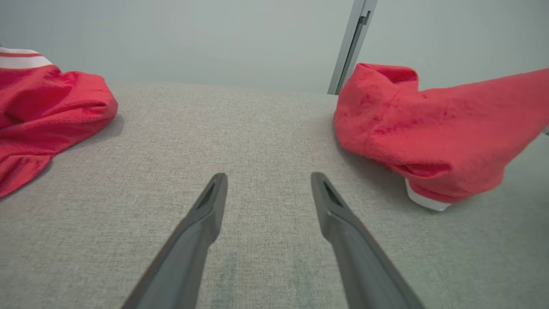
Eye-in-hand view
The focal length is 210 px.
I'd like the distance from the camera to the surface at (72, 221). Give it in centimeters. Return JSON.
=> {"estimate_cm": 15.3}
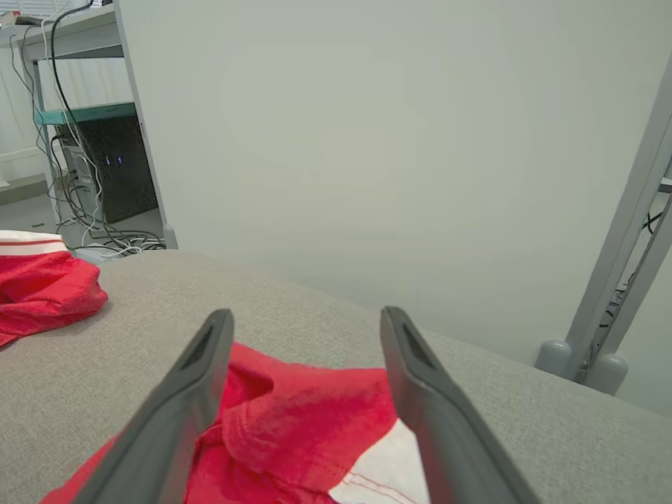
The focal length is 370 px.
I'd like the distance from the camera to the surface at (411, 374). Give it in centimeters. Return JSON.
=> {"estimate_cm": 8.1}
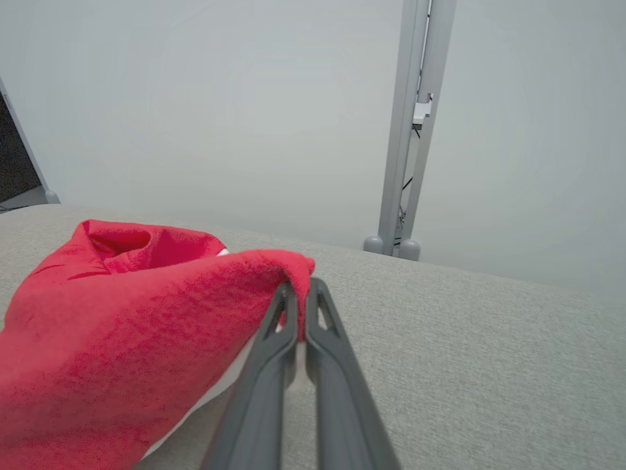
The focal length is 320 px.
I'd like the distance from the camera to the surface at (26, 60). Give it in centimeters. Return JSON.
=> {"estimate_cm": 73.0}
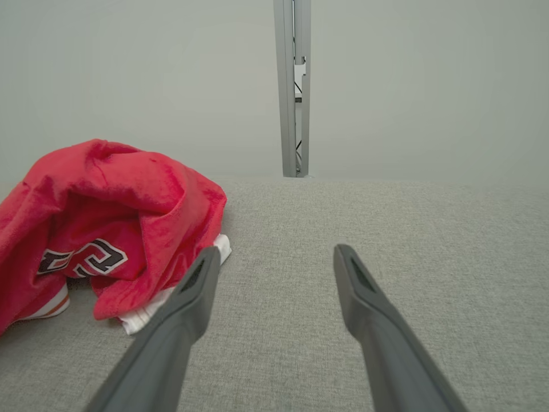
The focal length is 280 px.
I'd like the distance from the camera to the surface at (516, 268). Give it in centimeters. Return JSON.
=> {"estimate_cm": 22.9}
